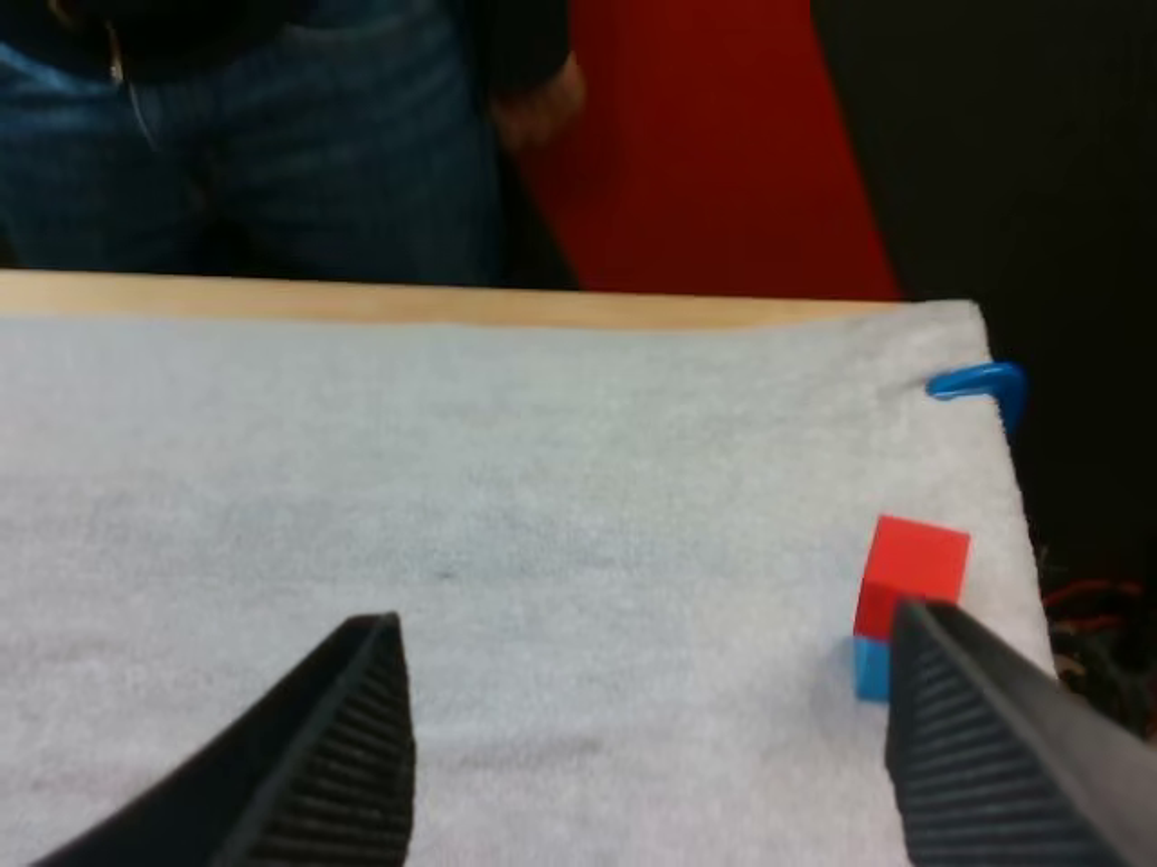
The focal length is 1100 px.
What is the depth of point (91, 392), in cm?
66.4
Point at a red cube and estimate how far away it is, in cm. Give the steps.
Location: (917, 560)
Edge pixels: (864, 573), (959, 595)
Span in pixels = sqrt((959 - 864)^2 + (595 - 573)^2) = 98 px
Real span ≈ 3.8 cm
Depth = focal length * real span / span in pixels = 1100 * 3.8 / 98 = 42.7 cm
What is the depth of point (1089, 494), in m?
1.160
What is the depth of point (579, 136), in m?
0.910
